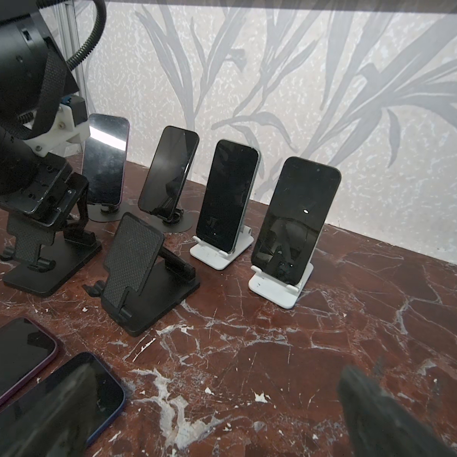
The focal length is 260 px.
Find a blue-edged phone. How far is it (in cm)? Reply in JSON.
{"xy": [110, 392], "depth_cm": 22.9}
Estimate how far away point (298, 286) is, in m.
0.330
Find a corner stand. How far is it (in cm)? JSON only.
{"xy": [206, 253], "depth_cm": 41.2}
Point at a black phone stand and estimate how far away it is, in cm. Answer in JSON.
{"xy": [158, 283], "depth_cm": 35.1}
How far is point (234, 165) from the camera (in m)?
0.367
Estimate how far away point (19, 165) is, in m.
0.246
